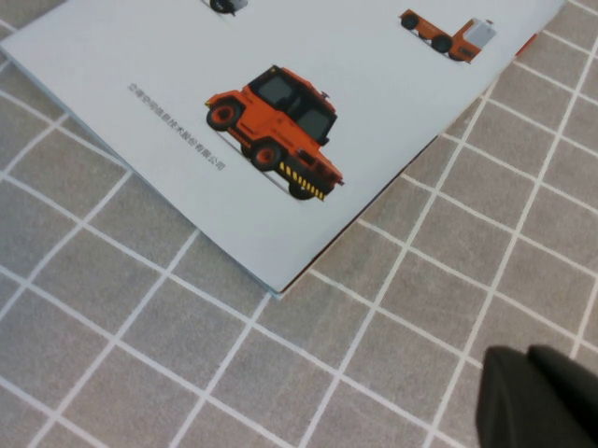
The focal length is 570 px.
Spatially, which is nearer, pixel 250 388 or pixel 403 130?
pixel 250 388

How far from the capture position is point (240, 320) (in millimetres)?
272

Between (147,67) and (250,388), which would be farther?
(147,67)

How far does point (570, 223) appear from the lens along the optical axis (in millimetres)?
322

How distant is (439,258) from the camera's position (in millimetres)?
302

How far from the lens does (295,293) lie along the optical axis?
0.925 ft

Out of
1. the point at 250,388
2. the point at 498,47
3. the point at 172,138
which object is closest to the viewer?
the point at 250,388

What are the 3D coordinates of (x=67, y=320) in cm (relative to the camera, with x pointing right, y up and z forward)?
(-10.5, -3.8, 26.2)

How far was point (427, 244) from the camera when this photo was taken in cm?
30.5

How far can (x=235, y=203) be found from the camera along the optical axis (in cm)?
29.6

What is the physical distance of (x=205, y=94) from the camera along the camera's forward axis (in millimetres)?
322

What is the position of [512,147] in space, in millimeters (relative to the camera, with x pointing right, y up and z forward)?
(128, 54, 340)

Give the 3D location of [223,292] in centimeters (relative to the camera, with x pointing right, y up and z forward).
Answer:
(-3.6, -2.7, 27.7)

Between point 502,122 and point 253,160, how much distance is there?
155 mm

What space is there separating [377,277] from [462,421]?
0.258 feet

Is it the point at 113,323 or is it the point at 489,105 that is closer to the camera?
the point at 113,323

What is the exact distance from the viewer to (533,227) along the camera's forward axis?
1.043 ft

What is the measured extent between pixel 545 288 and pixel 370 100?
144 mm

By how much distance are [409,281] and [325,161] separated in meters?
0.080

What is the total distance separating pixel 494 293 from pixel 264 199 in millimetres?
130

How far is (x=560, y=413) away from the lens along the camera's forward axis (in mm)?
87

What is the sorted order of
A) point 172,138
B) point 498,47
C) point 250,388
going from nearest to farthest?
1. point 250,388
2. point 172,138
3. point 498,47

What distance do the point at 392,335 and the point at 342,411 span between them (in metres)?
0.045
